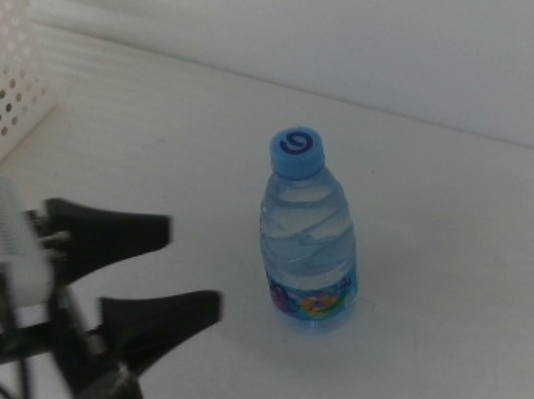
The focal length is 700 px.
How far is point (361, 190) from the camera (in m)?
0.624
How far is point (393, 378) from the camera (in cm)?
49.9
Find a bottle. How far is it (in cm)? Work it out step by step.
Location: (307, 223)
Edge pixels: (260, 235), (352, 224)
Apparent size = sqrt((352 - 260)^2 + (235 - 224)^2) = 93 px
Real size: about 6.1 cm
Depth = focal length * real size / apparent size = 700 * 6.1 / 93 = 45.9 cm
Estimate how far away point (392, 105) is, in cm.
68.9
